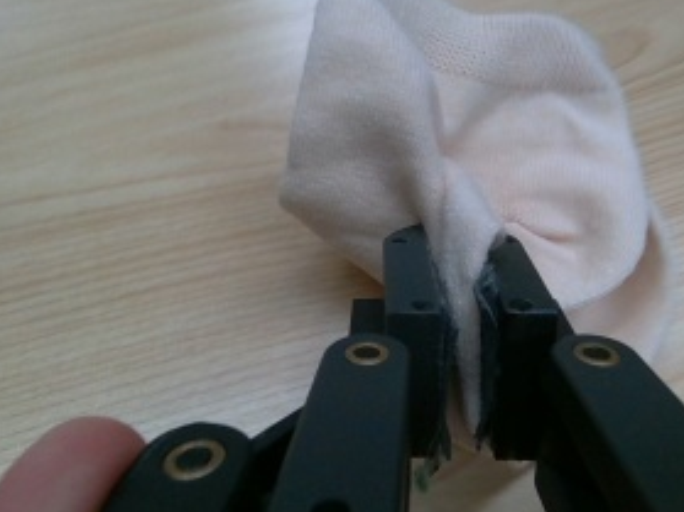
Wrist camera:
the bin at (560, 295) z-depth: Not found.
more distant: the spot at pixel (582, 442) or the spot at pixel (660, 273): The spot at pixel (660, 273).
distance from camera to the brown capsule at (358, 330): No brown capsule in view.
